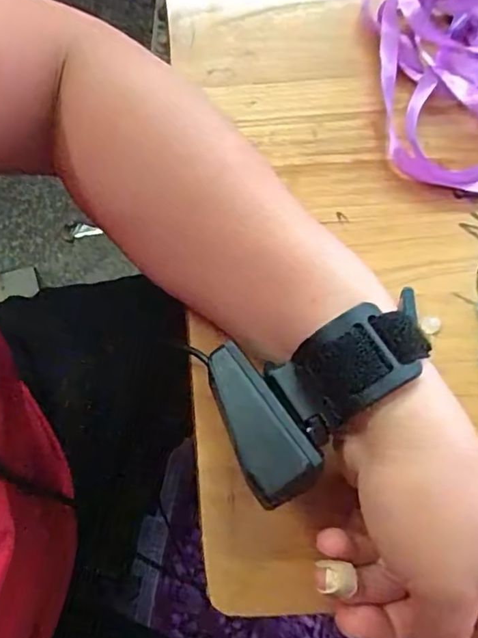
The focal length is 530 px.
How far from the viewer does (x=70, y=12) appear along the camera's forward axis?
0.27 m

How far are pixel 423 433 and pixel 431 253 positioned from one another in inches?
5.72

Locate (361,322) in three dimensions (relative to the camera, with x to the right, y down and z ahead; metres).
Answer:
(0.045, 0.003, 0.212)

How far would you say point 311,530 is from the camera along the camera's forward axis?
26.1 cm

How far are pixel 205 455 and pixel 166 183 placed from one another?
0.13 meters

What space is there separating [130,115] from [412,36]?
197 mm

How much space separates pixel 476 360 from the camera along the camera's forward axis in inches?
11.76

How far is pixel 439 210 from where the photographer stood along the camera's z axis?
0.33m

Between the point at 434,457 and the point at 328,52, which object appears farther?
the point at 328,52

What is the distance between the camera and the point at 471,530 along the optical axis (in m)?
0.20

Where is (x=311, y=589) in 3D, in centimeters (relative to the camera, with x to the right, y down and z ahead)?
(3.3, 13.1, 25.3)

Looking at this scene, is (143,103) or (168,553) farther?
(168,553)

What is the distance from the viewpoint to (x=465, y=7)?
14.24 inches

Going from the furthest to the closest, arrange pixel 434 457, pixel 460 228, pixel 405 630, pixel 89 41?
pixel 460 228 > pixel 89 41 > pixel 405 630 > pixel 434 457

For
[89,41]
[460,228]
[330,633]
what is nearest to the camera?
[89,41]

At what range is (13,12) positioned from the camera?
0.26 metres

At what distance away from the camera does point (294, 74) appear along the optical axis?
34.8 cm

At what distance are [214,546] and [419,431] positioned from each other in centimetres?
11.6

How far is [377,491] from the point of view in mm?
206

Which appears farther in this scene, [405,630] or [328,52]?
[328,52]

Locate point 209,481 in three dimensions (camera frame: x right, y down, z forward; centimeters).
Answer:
(-1.7, 8.3, 26.2)

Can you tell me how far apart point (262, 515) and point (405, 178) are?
0.21 meters

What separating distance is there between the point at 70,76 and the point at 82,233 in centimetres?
86.9
